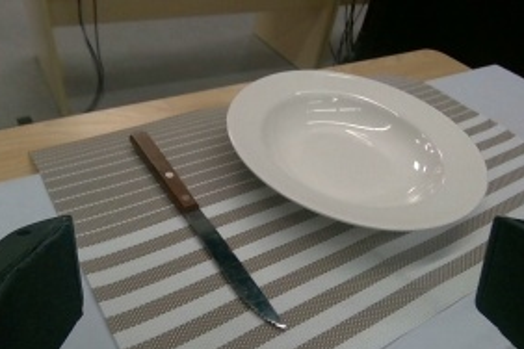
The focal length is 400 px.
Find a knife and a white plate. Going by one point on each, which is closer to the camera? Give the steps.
Knife: at (231, 268), depth ≈ 26.4 cm
White plate: at (346, 143), depth ≈ 37.2 cm
Compare the depths: 26.4 < 37.2
Closer to the camera: knife
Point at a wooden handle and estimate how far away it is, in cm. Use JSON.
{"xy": [144, 143], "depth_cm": 33.4}
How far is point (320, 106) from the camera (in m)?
0.385
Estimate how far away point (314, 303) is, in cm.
25.6
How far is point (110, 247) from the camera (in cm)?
26.8
